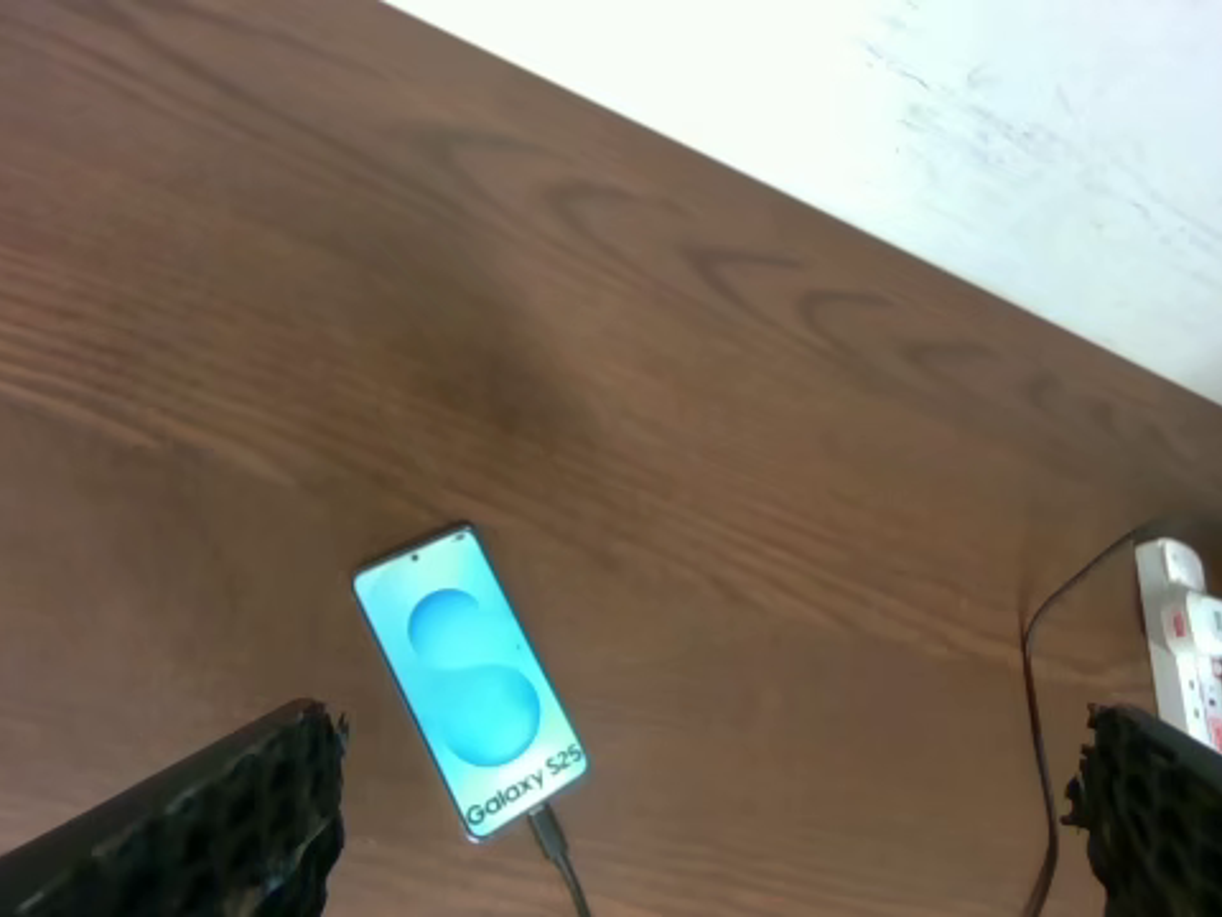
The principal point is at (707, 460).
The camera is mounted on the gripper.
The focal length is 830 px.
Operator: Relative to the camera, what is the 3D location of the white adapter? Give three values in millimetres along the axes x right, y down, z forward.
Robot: (380, 139, 639)
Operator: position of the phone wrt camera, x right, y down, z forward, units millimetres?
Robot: (-117, 121, 421)
